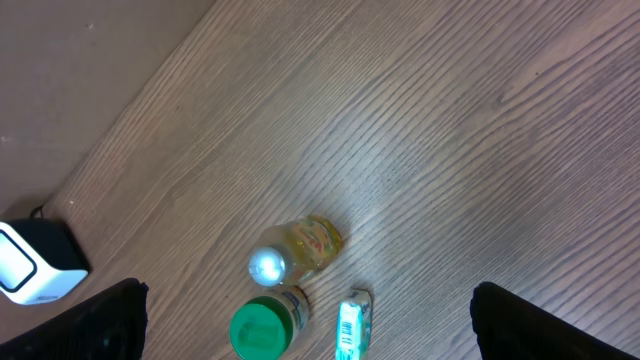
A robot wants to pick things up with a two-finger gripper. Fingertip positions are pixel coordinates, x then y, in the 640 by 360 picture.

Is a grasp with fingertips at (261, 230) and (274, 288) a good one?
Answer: Yes

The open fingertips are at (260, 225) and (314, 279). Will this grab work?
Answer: Yes

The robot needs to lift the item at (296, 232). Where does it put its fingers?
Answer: [[279, 212], [284, 305]]

